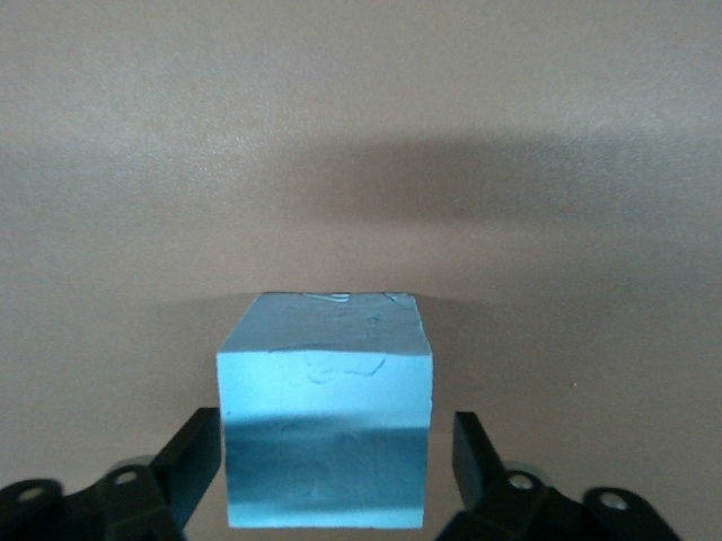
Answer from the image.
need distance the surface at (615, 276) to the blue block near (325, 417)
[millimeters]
~126mm

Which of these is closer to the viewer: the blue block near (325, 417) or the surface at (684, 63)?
The blue block near (325, 417)

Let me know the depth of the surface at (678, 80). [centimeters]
~15cm

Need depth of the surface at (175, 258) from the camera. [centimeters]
~17cm

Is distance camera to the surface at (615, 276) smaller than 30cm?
Yes

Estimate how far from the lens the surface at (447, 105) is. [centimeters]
~15cm

